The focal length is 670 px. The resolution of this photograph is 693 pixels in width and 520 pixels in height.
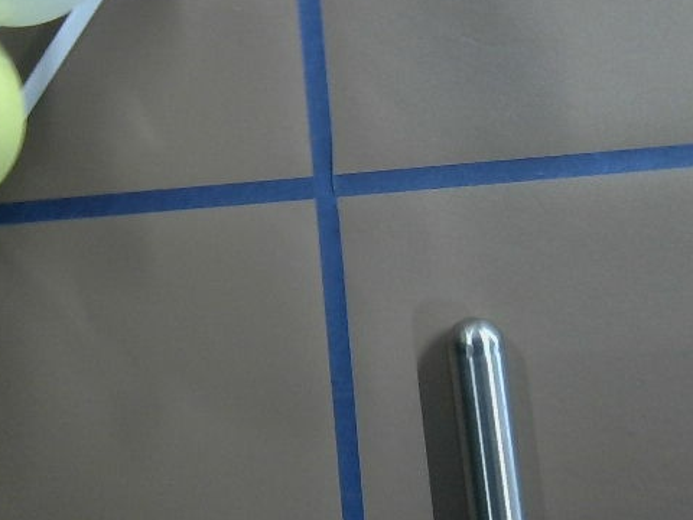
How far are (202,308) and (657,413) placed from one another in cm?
20.5

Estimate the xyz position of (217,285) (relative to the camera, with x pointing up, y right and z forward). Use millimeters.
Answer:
(-11, -57, 294)

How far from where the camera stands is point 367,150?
28.9cm

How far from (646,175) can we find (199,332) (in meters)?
0.205

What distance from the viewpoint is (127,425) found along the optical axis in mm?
300

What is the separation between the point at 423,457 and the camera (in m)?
0.301

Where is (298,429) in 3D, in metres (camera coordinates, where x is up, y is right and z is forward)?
(-0.076, -0.022, 0.300)

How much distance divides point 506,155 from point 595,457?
0.139m

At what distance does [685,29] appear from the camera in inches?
11.21

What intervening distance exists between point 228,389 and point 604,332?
16.6cm

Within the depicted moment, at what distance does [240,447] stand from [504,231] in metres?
0.151

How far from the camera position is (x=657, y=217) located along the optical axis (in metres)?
0.292

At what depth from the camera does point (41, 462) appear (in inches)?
11.86

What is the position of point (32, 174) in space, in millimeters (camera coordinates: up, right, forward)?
(38, -138, 290)

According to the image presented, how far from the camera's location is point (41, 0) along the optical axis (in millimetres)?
197

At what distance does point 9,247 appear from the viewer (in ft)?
0.959

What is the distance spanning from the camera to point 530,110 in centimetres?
28.8

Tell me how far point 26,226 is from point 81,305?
42 mm
